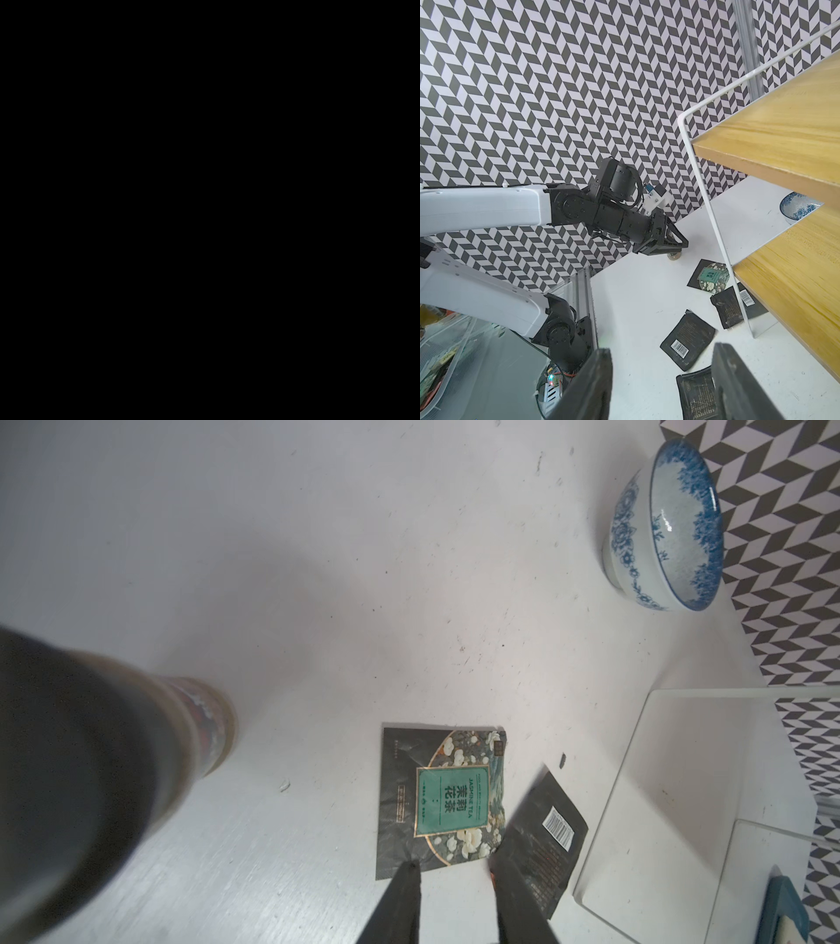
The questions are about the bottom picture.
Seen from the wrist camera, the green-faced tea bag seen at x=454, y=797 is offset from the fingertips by 1.0 centimetres right.
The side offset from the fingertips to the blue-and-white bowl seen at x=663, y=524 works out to 19.4 centimetres right.
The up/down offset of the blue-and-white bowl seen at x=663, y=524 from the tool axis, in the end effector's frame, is 10.0 centimetres up.
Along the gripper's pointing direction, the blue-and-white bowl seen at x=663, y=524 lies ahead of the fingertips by 22.8 centimetres.
